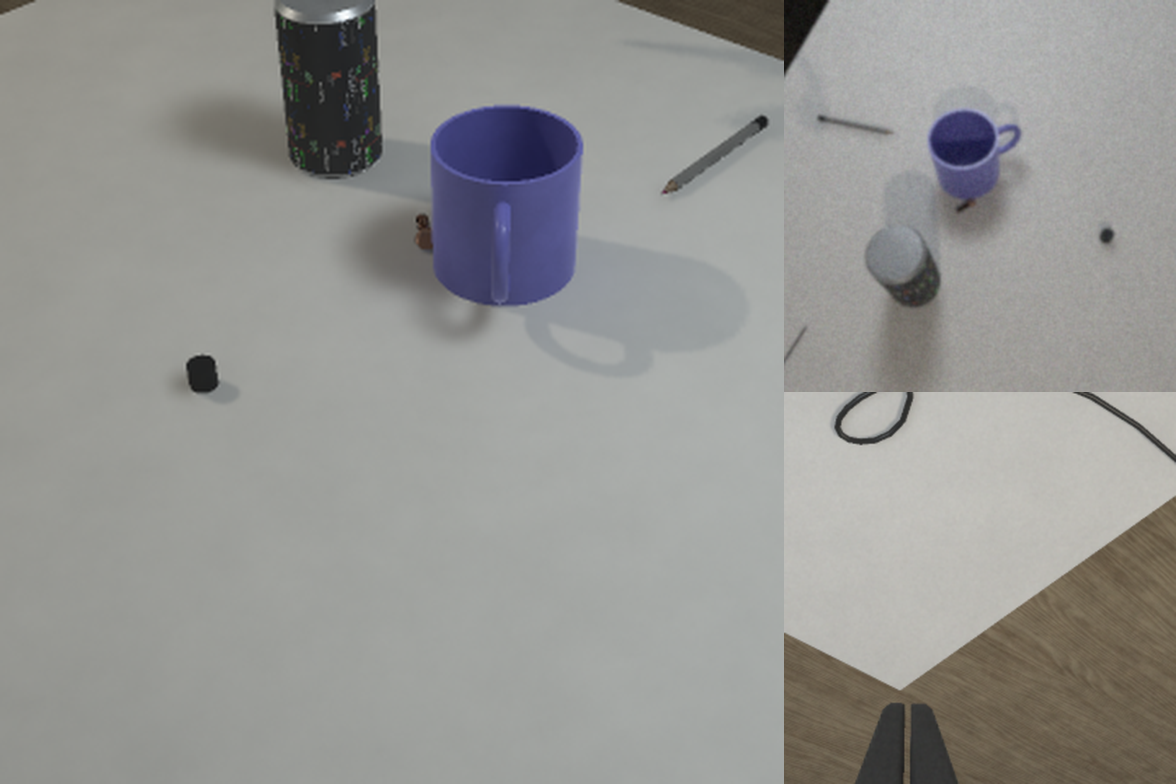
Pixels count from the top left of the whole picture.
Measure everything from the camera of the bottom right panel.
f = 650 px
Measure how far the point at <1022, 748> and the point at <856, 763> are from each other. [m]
0.48 m

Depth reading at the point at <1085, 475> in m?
0.35 m

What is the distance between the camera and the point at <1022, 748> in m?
1.92 m

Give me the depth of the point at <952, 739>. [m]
1.82 m

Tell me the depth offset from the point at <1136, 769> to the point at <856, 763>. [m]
-0.29 m

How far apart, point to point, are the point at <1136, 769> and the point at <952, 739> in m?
0.64 m

